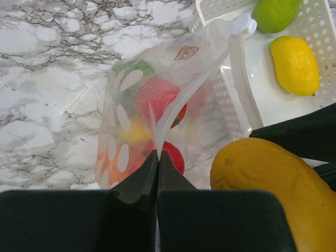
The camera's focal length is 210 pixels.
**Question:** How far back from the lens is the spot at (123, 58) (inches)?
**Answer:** 14.1

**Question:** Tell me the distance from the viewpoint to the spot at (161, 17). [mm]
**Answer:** 365

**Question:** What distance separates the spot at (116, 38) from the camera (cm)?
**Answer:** 35.5

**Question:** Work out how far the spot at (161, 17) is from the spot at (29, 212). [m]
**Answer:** 0.395

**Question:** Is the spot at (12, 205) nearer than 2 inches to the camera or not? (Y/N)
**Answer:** Y

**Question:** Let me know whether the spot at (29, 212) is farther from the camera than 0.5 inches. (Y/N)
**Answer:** Y

